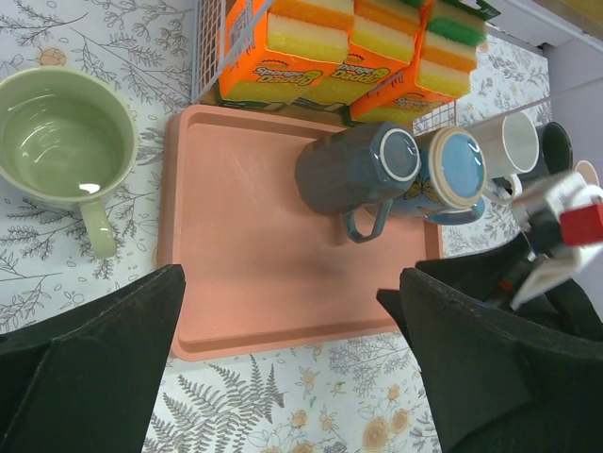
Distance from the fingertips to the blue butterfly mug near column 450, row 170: two hundred sixty-one millimetres.
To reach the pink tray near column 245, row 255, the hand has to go left.
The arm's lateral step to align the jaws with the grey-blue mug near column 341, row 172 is forty-three millimetres to the right.
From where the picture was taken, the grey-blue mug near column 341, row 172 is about three hundred thirty-six millimetres away.
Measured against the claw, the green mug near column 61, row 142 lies left.
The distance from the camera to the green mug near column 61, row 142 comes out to three hundred millimetres.
